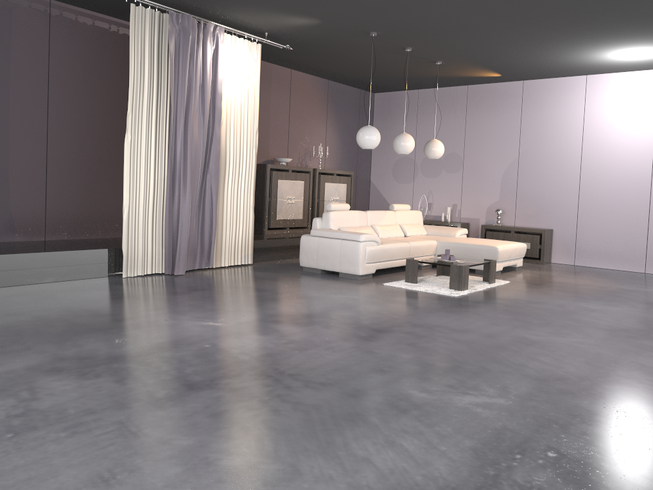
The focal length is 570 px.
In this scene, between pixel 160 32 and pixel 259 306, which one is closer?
pixel 259 306

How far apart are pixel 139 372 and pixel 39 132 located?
4346 millimetres

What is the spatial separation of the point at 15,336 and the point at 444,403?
2686mm

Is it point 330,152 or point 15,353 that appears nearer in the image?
point 15,353

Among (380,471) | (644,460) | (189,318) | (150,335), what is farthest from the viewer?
(189,318)

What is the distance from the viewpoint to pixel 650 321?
502 cm

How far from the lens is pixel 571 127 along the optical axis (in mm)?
8985

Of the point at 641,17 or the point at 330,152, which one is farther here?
the point at 330,152

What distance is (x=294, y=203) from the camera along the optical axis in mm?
9102

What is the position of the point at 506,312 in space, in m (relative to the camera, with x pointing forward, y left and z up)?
(5.10, -1.61, -0.60)

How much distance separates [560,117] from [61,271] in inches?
300

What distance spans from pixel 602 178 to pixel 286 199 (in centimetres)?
491

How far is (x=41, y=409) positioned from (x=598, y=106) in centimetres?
875

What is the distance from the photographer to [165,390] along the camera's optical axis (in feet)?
9.30

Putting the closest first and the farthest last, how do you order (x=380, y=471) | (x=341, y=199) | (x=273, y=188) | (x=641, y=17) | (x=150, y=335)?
(x=380, y=471), (x=150, y=335), (x=641, y=17), (x=273, y=188), (x=341, y=199)

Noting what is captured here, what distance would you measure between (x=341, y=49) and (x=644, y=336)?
5361mm

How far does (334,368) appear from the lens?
10.8 feet

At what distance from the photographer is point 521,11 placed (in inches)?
233

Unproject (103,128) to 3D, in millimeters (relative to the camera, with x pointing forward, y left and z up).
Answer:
(6879, 2717, 1421)

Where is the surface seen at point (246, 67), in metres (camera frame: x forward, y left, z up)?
(7.05, 1.00, 2.23)

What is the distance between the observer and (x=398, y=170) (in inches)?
434

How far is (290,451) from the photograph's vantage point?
224 cm

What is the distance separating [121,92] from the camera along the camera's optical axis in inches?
276
